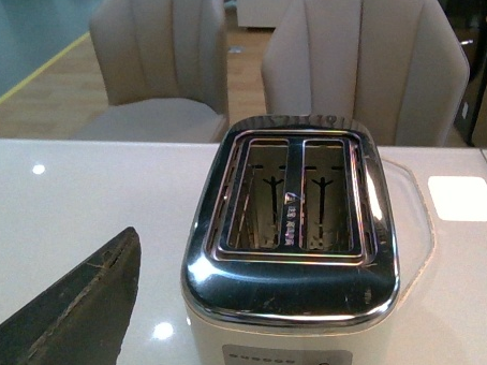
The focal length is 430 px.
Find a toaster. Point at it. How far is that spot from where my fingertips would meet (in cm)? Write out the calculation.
Where the fingertips would meet: at (313, 245), depth: about 10.0 cm
Toaster: at (291, 265), depth: about 28.7 cm
Ahead = object depth - fingertip depth = 28.7 - 10.0 = 18.7 cm
Right of the fingertips: about 0.0 cm
Down from the fingertips: about 5.5 cm
Total distance = sqrt(ahead^2 + right^2 + down^2) = sqrt(18.7^2 + 0.0^2 + 5.5^2) = 19.5 cm
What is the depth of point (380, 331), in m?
0.268
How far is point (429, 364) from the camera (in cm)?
42.7
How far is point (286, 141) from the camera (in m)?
0.426
